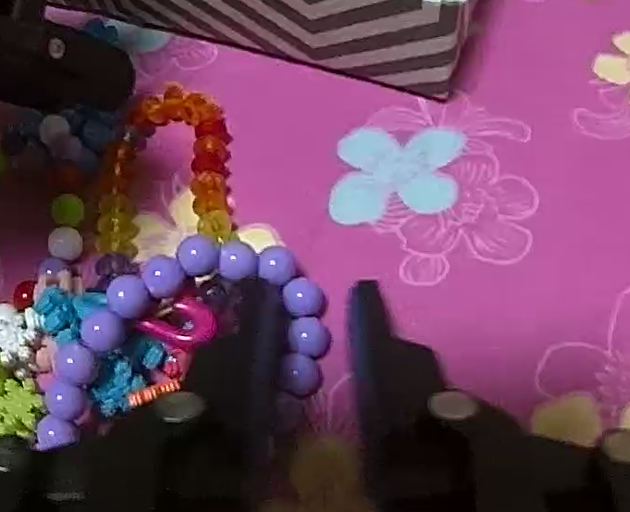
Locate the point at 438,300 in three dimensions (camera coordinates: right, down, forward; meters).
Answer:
(0.030, 0.011, 0.135)

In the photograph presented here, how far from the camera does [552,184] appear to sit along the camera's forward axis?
14.9 centimetres

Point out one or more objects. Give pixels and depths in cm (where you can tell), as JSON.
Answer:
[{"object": "purple bead bracelet", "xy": [181, 305]}, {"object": "tray", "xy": [329, 9], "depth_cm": 15.0}]

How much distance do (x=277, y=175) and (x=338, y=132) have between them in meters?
0.02

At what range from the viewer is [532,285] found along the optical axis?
0.442 feet

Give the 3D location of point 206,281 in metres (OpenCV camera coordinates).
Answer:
(-0.025, 0.006, 0.129)

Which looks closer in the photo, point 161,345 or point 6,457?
point 6,457

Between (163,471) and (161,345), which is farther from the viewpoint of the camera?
(161,345)

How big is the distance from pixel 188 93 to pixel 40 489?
132 mm

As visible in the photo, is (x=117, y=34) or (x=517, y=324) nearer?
(x=517, y=324)

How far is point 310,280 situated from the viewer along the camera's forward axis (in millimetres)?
134

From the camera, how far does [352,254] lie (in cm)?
14.3

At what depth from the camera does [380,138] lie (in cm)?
16.1

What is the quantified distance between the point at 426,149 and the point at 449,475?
0.341 feet

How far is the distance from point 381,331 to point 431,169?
6.5cm

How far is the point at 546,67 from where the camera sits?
172 mm

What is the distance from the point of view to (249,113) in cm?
16.8

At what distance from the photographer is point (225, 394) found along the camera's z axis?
0.09 meters
